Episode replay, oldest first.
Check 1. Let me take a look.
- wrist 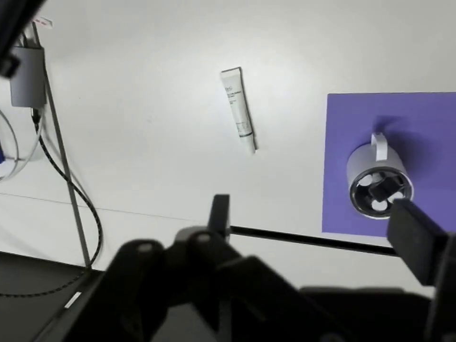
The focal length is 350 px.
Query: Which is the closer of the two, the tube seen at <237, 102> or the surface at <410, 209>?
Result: the surface at <410, 209>
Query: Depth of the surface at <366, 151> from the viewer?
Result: 0.523 meters
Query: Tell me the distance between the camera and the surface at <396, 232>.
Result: 0.153 meters
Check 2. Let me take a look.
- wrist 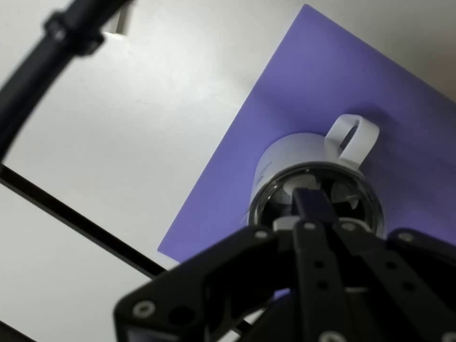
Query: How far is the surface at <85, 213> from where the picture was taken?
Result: 0.352 meters
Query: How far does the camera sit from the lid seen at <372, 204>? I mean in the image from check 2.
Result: 0.205 meters
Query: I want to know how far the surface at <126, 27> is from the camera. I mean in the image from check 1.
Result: 0.579 meters
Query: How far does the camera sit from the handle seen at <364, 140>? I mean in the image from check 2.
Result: 0.210 meters
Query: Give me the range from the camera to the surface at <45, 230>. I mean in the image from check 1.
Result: 0.826 meters
